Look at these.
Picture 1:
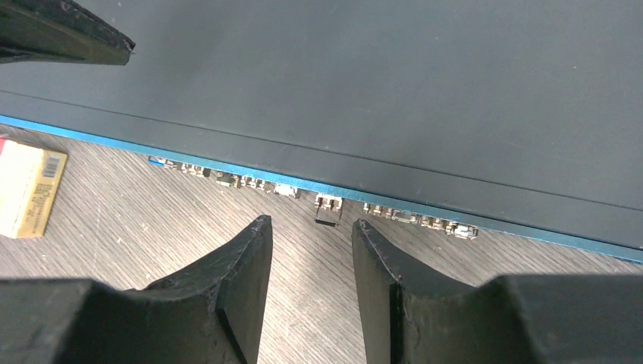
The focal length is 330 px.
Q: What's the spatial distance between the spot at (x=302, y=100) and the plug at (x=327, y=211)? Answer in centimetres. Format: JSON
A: {"result_cm": 5.9}
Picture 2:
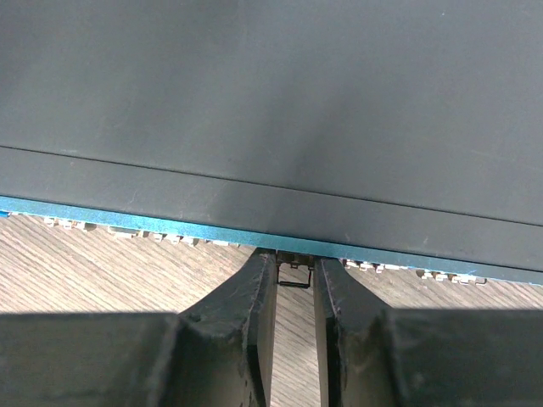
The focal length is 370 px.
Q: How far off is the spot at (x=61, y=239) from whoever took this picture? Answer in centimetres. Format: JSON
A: {"result_cm": 16.9}
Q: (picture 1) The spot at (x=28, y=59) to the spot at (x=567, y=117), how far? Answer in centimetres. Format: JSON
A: {"result_cm": 20.8}
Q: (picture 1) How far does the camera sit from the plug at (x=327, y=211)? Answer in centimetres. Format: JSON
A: {"result_cm": 17.3}
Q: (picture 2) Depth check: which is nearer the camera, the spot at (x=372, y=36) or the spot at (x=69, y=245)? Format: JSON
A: {"result": "spot at (x=372, y=36)"}
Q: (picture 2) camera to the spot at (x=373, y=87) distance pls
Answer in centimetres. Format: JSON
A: {"result_cm": 12.3}
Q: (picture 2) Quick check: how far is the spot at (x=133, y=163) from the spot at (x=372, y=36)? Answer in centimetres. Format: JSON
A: {"result_cm": 9.1}
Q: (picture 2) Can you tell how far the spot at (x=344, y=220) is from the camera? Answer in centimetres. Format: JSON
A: {"result_cm": 12.5}
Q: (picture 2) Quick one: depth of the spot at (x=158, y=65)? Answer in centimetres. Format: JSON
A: {"result_cm": 12.6}
